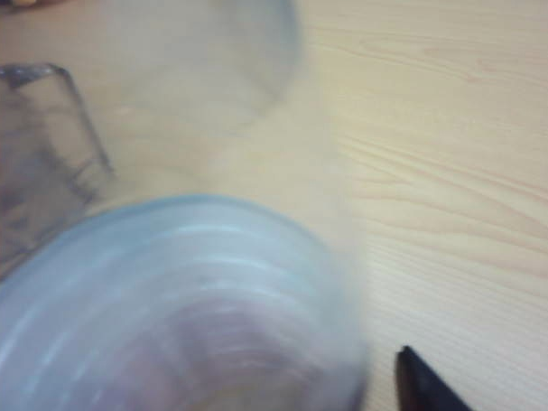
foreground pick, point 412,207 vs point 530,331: point 530,331
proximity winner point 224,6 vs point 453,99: point 453,99
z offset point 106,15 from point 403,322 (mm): 411
